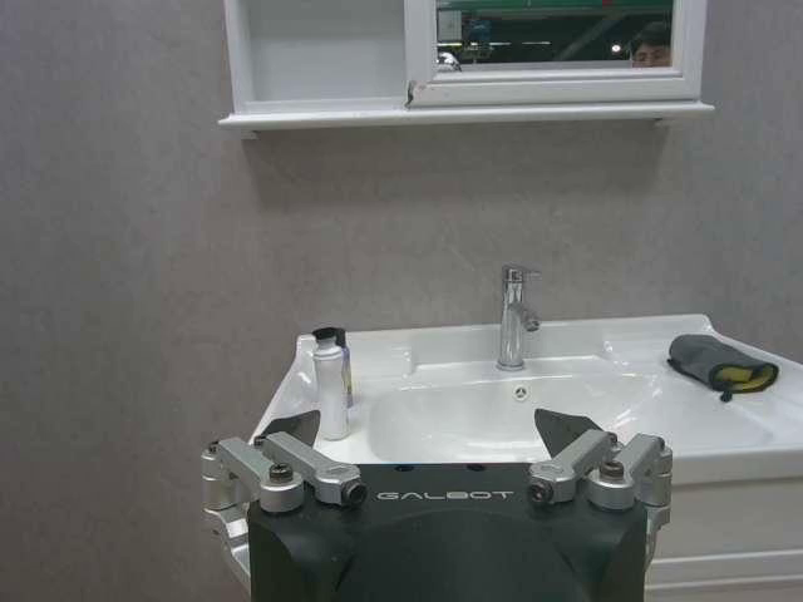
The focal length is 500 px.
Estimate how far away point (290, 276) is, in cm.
91.8
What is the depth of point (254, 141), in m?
0.868
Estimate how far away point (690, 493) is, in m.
0.519
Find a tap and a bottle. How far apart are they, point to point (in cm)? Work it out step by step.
Tap: pixel (520, 319), depth ≈ 86.7 cm
Bottle: pixel (333, 398), depth ≈ 63.2 cm
Gap across the image ≈ 30.9 cm
Depth gap = 86.7 − 63.2 = 23.5 cm
Distance = √(gap across the image² + depth gap²) = √(30.9² + 23.5²) = 38.8 cm
